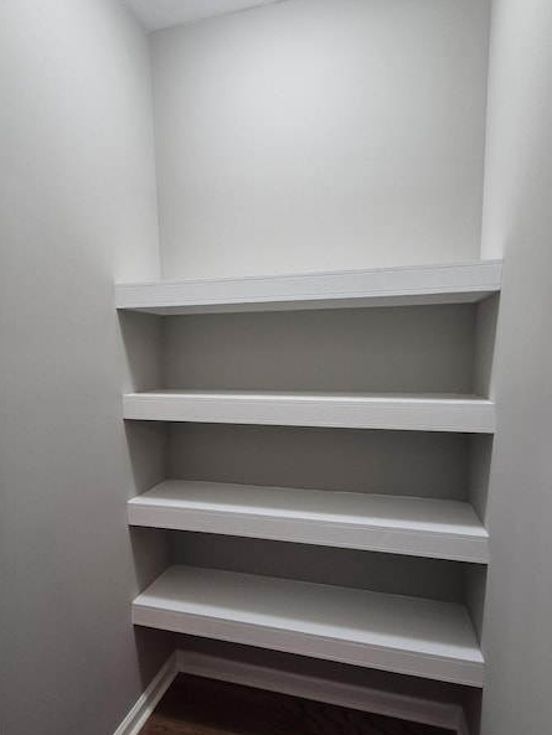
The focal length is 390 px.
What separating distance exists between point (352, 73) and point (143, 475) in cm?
156

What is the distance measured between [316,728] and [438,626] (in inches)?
23.4

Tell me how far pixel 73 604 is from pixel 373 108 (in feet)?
5.88

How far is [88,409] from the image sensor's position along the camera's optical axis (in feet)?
3.87

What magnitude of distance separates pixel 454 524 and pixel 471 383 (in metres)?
0.48

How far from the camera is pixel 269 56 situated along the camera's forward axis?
4.79ft

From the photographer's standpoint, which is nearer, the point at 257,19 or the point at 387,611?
the point at 387,611

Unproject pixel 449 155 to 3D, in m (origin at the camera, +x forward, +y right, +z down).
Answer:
(1.31, 0.57, -0.67)

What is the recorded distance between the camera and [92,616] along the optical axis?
3.68 ft

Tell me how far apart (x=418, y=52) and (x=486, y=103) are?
27 cm

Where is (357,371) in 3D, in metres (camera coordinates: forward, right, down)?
(1.38, 0.30, 0.03)

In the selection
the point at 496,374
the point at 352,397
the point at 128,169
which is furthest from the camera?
the point at 128,169

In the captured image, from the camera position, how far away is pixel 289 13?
1.44 m

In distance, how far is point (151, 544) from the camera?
4.75 ft

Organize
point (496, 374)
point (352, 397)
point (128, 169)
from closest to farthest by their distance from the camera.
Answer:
point (496, 374), point (352, 397), point (128, 169)

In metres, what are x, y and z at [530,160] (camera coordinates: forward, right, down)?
(0.82, 0.53, -0.42)

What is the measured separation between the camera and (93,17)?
4.28 ft

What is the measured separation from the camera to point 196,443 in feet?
5.12

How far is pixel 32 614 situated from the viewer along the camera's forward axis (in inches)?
37.2

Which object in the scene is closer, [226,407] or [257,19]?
[226,407]

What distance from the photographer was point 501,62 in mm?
1097

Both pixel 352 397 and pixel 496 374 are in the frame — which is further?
pixel 352 397

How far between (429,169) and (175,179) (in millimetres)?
917
